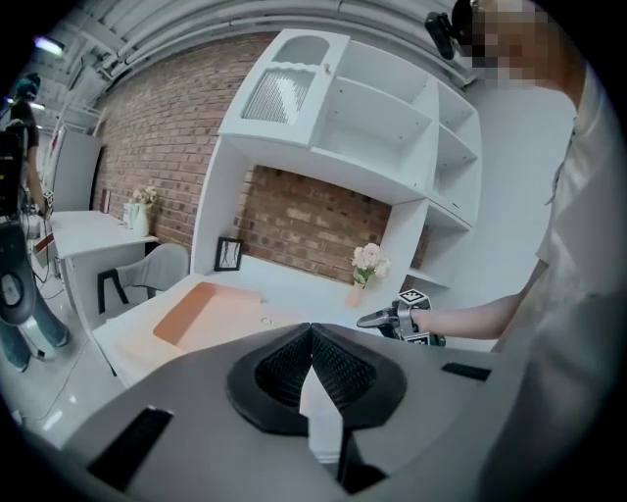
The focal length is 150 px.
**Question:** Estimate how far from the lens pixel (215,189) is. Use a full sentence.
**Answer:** The z-distance from the camera to pixel (215,189) is 0.441 m.

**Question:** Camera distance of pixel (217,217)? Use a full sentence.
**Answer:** The distance between the lens and pixel (217,217) is 0.512 m.

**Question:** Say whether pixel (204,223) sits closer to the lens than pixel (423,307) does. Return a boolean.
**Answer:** False

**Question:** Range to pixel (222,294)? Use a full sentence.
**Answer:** The range from the camera to pixel (222,294) is 0.430 m.

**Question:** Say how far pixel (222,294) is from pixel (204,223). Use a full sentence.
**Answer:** The real-world distance between pixel (222,294) and pixel (204,223) is approximately 0.252 m.

